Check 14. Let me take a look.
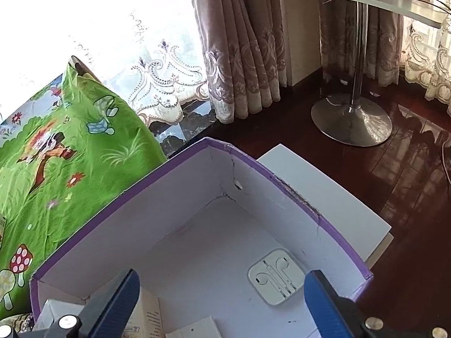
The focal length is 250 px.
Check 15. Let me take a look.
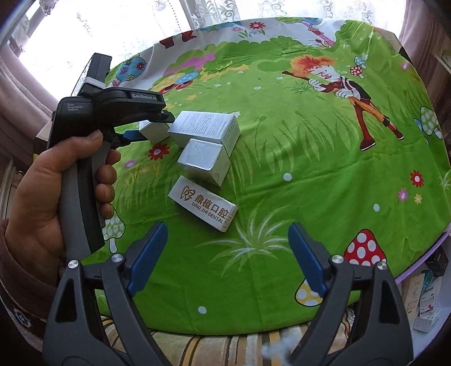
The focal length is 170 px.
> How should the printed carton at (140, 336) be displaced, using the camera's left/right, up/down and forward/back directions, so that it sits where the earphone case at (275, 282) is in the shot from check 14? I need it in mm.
154 mm right / 53 mm up / 46 mm forward
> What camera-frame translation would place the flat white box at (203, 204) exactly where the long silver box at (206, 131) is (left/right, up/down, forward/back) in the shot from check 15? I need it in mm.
1 mm right / 81 mm up / 15 mm forward
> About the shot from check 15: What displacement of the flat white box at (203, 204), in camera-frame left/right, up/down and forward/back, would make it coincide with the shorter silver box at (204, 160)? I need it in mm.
2 mm right / 45 mm up / 6 mm back
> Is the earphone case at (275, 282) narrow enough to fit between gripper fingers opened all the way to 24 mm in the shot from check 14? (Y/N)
N
